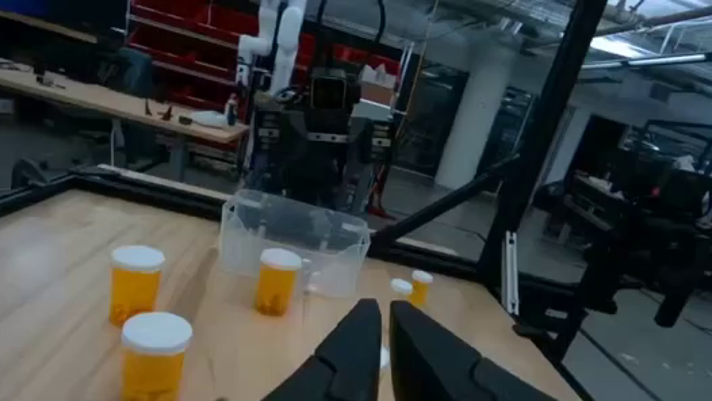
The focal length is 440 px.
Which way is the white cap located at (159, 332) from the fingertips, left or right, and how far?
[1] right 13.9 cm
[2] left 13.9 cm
2
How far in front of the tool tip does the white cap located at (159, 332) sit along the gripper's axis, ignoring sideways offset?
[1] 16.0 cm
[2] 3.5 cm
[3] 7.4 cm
1
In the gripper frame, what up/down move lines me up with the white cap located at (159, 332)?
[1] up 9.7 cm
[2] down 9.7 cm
2
